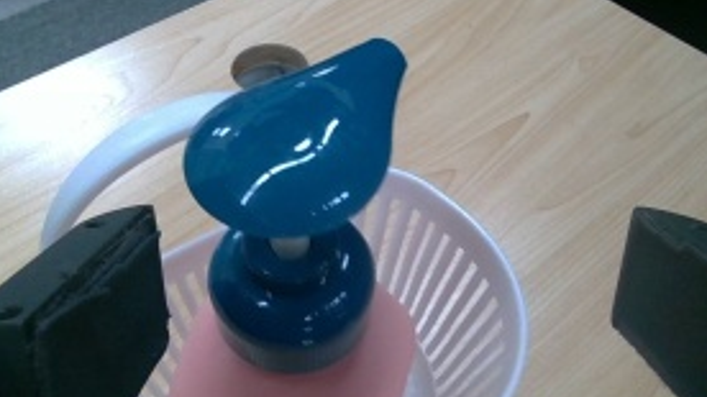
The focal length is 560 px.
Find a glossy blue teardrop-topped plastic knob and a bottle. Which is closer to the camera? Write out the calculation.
Glossy blue teardrop-topped plastic knob: pixel (285, 160), depth ~ 8.7 cm
Bottle: pixel (293, 364), depth ~ 12.2 cm
Compare the depths: 8.7 < 12.2
Closer to the camera: glossy blue teardrop-topped plastic knob
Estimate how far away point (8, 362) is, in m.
0.065
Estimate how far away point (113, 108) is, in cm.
32.8
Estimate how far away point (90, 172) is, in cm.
12.7
